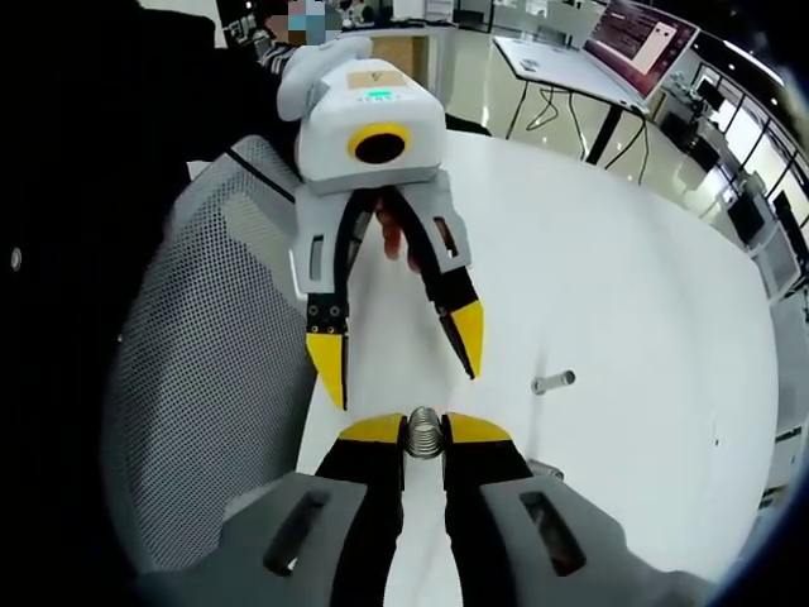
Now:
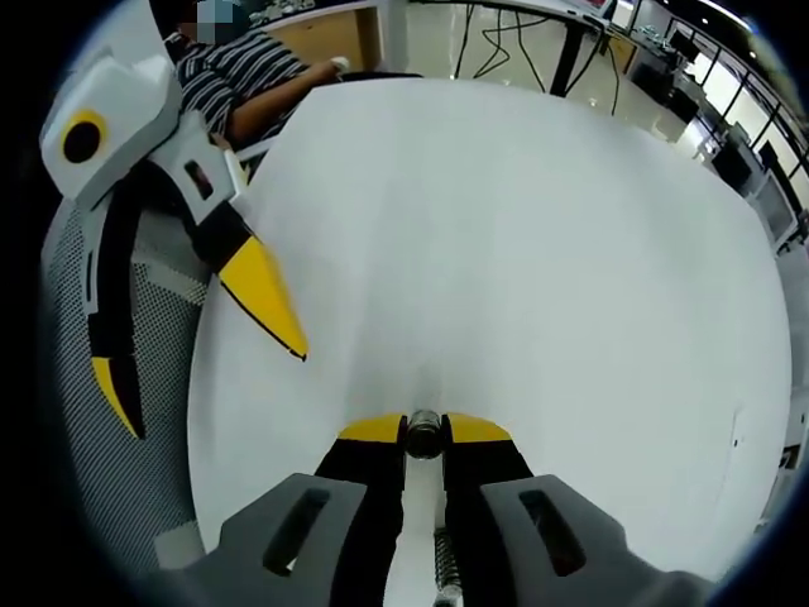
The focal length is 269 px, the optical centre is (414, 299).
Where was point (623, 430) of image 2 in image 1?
[631, 408]
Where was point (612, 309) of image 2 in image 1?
[625, 330]
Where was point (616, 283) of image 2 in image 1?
[628, 315]
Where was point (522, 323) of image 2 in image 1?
[575, 332]
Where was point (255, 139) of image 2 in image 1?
hidden
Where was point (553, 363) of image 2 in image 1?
[590, 358]
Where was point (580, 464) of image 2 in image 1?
[605, 425]
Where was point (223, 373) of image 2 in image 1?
[368, 350]
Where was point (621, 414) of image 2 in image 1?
[629, 396]
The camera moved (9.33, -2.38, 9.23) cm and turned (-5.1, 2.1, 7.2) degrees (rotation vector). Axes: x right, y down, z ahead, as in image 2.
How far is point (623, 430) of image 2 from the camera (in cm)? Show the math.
Same point in image 1: (631, 408)
Lens distortion: too large to triangulate
Depth ≈ 13.1 cm
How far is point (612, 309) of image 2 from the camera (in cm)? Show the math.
Same point in image 1: (625, 330)
Lens distortion: too large to triangulate
Depth ≈ 16.2 cm
